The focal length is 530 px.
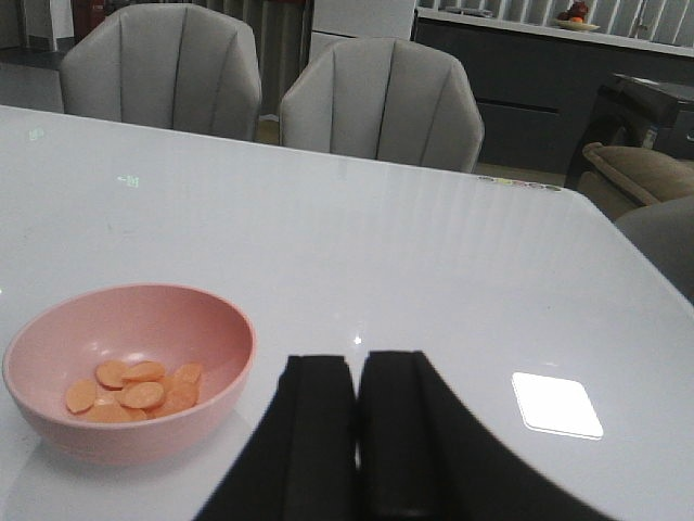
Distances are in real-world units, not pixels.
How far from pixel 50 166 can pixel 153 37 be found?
0.77 metres

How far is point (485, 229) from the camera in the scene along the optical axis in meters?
0.70

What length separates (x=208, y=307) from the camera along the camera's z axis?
0.37 meters

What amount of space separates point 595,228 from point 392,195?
11.38 inches

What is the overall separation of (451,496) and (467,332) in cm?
41.4

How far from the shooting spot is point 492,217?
0.74m

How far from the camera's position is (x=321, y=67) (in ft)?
4.18

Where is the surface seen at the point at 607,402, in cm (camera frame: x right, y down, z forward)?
(20.5, 11.9, 41.8)

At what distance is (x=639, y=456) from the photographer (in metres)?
0.37

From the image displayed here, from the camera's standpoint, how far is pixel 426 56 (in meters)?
1.30

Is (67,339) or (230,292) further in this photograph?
(230,292)

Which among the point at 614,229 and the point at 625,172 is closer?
the point at 614,229

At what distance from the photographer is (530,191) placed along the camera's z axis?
0.86 m

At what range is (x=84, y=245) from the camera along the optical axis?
52.7cm

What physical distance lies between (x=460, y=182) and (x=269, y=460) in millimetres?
812

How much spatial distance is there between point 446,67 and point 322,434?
130.1cm

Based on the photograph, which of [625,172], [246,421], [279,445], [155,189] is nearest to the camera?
[279,445]

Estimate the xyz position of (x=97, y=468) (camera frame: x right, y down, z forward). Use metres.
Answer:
(-0.139, 0.124, 0.304)

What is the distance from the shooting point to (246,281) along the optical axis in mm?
506

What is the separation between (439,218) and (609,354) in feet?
0.95

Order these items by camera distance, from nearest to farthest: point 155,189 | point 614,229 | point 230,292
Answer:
point 230,292 → point 155,189 → point 614,229

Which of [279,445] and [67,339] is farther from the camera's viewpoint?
[67,339]

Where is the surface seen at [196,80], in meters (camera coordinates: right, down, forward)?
(-0.372, -0.422, 1.356)
